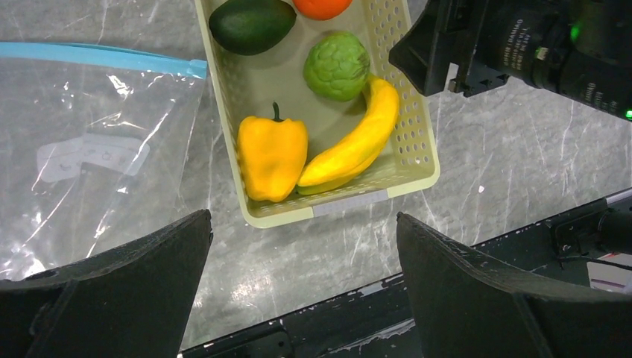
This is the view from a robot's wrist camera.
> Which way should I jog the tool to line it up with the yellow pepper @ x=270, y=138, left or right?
left
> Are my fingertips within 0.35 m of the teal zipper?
yes
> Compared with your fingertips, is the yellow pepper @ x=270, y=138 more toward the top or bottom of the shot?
top
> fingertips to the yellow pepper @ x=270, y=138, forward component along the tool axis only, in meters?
approximately 0.147 m
